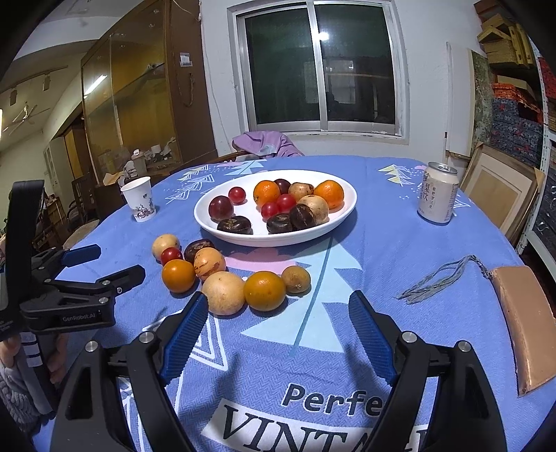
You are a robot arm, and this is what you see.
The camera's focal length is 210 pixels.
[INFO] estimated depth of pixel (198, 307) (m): 0.10
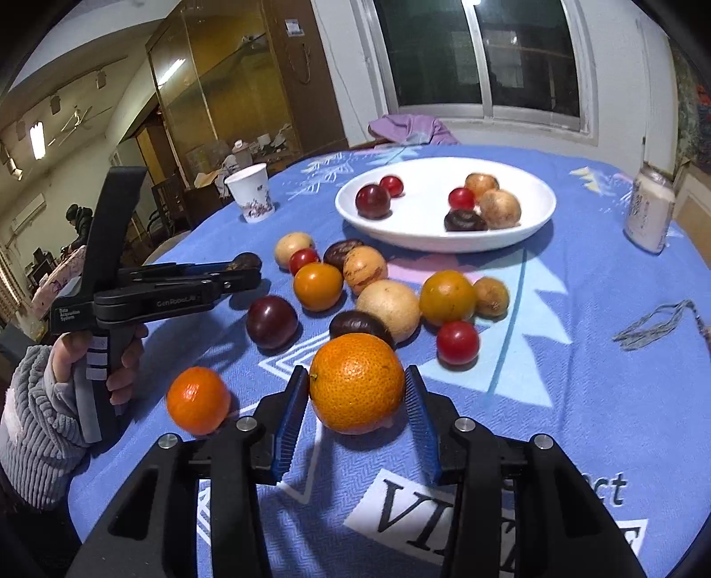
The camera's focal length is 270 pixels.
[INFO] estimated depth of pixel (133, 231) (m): 3.02
